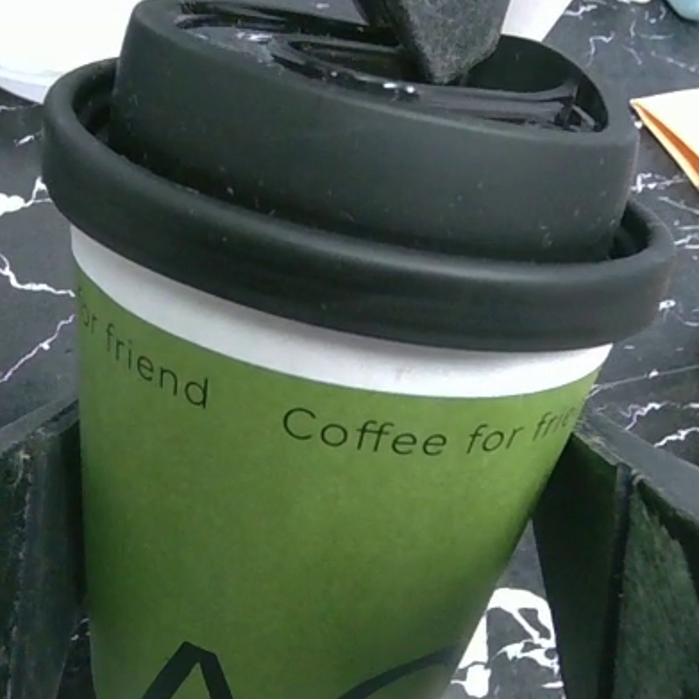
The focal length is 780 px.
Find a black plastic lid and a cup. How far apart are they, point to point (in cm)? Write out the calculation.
Black plastic lid: at (279, 111), depth ≈ 7.4 cm
Cup: at (336, 374), depth ≈ 8.1 cm
Difference in the image plane ≈ 2.6 cm
Depth difference = 8.1 - 7.4 = 0.7 cm
Distance = √(difference in the image plane² + depth difference²) = √(2.6² + 0.7²) = 2.7 cm
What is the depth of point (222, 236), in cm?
7.4
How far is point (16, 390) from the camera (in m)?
0.204
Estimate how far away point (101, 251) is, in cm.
8.5
